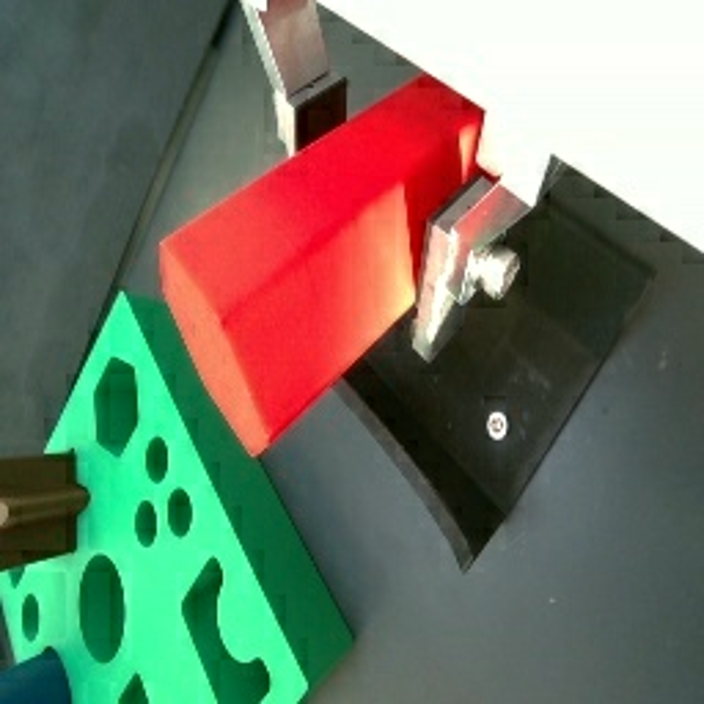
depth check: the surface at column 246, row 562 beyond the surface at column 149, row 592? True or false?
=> false
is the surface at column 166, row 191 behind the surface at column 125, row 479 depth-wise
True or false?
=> true
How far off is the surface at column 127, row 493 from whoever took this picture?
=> 28.1 centimetres
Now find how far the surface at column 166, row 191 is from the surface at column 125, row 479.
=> 18.3 centimetres
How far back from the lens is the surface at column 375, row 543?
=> 24.8 centimetres
